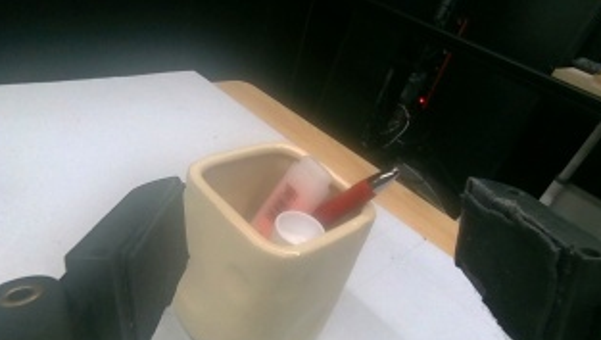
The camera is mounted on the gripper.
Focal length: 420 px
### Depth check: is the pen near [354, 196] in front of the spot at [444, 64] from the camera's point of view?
yes

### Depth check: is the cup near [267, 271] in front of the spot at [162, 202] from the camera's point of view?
no

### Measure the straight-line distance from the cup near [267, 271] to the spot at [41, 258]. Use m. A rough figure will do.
0.18

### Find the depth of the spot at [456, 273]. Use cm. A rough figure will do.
37

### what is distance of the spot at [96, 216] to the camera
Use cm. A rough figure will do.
31

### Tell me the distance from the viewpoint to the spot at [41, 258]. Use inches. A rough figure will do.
10

